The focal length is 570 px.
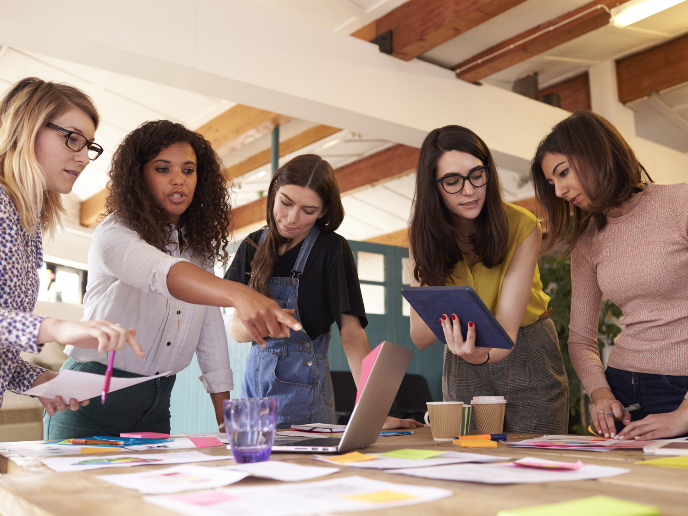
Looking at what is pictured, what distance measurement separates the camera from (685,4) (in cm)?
431

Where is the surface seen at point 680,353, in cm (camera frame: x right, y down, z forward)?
(84, 24, 143)

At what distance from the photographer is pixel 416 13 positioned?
12.7 feet

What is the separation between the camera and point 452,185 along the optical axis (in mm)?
1664

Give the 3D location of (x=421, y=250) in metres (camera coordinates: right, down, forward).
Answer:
(0.23, -0.02, 1.73)

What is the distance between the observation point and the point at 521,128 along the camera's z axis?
4777 millimetres

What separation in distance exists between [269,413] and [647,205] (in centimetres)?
120

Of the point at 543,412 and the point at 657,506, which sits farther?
the point at 543,412

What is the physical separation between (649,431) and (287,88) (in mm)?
2852

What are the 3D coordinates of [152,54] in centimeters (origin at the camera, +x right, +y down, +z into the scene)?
(-101, -108, 305)

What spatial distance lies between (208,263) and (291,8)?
267 centimetres

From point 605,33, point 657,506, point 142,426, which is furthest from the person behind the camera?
point 605,33

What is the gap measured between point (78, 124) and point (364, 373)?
89 centimetres

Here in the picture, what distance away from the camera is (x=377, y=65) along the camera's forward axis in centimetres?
400

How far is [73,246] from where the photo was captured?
7511mm

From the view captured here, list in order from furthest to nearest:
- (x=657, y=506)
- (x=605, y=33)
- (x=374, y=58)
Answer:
(x=605, y=33) > (x=374, y=58) > (x=657, y=506)

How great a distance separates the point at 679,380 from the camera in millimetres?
1422

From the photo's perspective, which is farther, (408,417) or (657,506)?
(408,417)

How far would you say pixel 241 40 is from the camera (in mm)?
3377

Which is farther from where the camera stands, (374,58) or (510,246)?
(374,58)

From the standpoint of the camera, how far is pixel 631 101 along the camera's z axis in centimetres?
542

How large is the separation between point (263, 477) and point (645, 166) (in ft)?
19.4

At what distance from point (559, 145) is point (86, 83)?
15.0 ft
